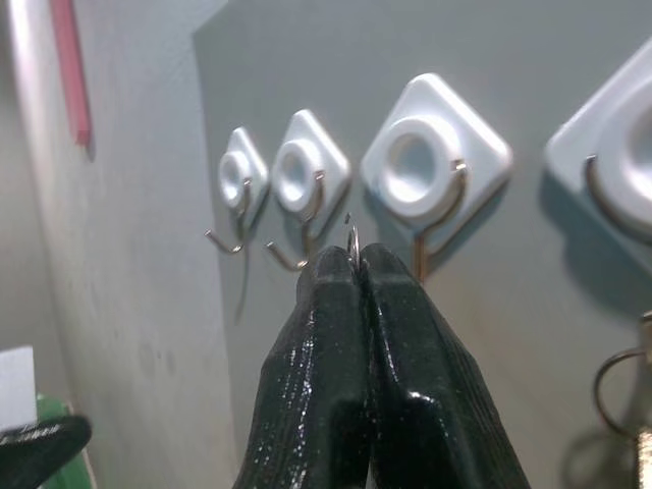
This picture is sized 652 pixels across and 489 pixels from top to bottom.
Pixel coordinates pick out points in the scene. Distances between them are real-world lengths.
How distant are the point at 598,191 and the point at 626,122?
0.014 metres

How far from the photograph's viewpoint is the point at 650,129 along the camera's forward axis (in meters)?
0.079

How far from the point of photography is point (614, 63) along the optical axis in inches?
3.34

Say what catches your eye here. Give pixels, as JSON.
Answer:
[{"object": "key ring", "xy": [354, 243]}]

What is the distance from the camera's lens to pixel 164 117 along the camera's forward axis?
307 millimetres

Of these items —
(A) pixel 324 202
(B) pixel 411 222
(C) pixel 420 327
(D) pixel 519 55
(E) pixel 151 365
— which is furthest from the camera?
(E) pixel 151 365

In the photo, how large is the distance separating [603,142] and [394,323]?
6.0 cm

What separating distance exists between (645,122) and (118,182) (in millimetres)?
488

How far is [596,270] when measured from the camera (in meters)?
0.093

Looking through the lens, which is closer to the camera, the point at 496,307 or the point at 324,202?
the point at 496,307

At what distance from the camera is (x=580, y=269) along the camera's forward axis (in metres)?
0.095

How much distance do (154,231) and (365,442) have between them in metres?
0.353

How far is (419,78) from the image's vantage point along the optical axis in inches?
4.65

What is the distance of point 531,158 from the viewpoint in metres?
0.101

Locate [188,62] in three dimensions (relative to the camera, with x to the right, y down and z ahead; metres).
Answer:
(-0.086, -0.111, 0.260)

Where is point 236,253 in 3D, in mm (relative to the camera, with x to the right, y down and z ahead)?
(-50, 8, 231)

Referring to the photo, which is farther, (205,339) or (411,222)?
(205,339)

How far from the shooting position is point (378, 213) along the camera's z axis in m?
0.140
